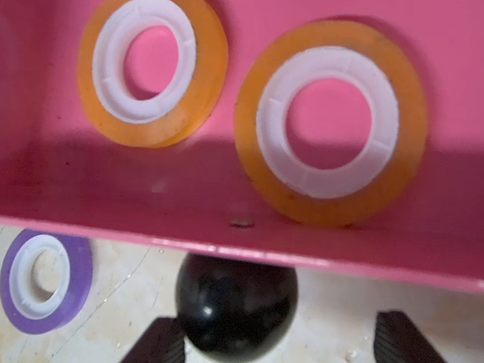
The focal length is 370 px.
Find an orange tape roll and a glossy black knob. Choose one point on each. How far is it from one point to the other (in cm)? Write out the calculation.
Orange tape roll: at (155, 0), depth ≈ 12.7 cm
Glossy black knob: at (236, 299), depth ≈ 8.7 cm
Difference in the image plane ≈ 8.5 cm
Depth difference = 12.7 − 8.7 = 4.0 cm
Straight-line distance = √(difference in the image plane² + depth difference²) = √(8.5² + 4.0²) = 9.4 cm
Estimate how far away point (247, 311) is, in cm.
8.7
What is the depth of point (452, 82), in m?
0.10
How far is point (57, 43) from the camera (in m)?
0.14
